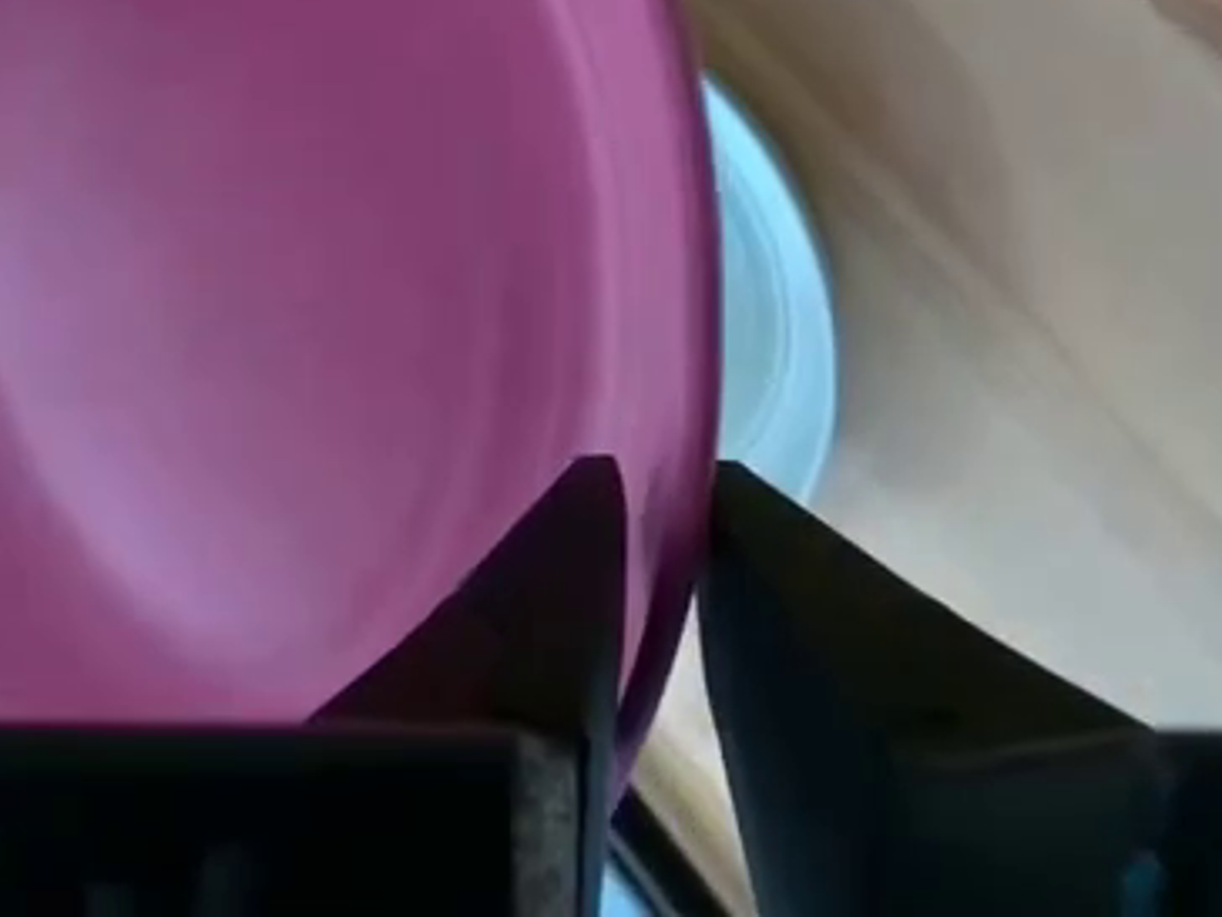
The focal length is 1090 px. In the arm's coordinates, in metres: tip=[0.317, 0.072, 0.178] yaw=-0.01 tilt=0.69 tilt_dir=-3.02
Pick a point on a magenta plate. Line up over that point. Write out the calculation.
Magenta plate: at (172, 179)
Going straight down, the gripper lands at: (1151, 131)
Offset right in the picture ≈ -0.092 m
Offset up in the picture ≈ 0.016 m, after correcting for the viewing angle (in raw pixels, the point is below the landing spot)
Picture right, in the arm's axes = (cos(yaw), sin(yaw)) = (cos(-0.01), sin(-0.01)) = (1.000, -0.010)
Picture up, in the arm's axes = (-sin(yaw), cos(yaw)) = (0.010, 1.000)
Move = offset right × picture right + offset up × picture up = -0.092 × (1.000, -0.010) + 0.016 × (0.010, 1.000) = (-0.092, 0.017) m
New position = tip + move = (0.317, 0.072) + (-0.092, 0.017) = (0.225, 0.089) m
Distance to move = √((-0.092)² + 0.017²) = 0.094 m
Already lined up (within 0.02 m)? 0.094 ≥ 0.02, so no
